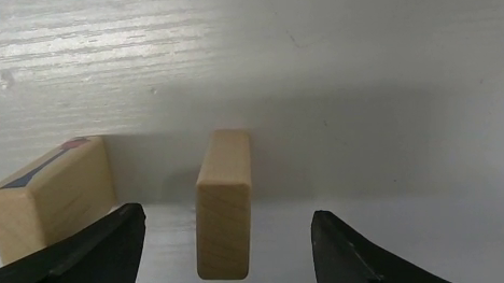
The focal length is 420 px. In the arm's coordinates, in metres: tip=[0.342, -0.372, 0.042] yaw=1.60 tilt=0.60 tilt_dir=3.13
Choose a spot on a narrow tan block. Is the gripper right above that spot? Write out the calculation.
Narrow tan block: pixel (223, 177)
Going straight down, the gripper lands at: (225, 215)
Gap right in the image ≈ 0.001 m
Gap up in the image ≈ 0.024 m
Image right, in the arm's axes = (cos(yaw), sin(yaw)) = (cos(1.60), sin(1.60)) = (-0.029, 1.000)
Image up, in the arm's axes = (-sin(yaw), cos(yaw)) = (-1.000, -0.029)
Move = gap right × image right + gap up × image up = 0.001 × (-0.029, 1.000) + 0.024 × (-1.000, -0.029) = (-0.024, 0.000) m
New position = tip + move = (0.342, -0.372) + (-0.024, 0.000) = (0.318, -0.372) m
Distance to move = √((-0.024)² + 0.000²) = 0.024 m
Lined up (within 0.02 m)? 0.024 ≥ 0.02, so no
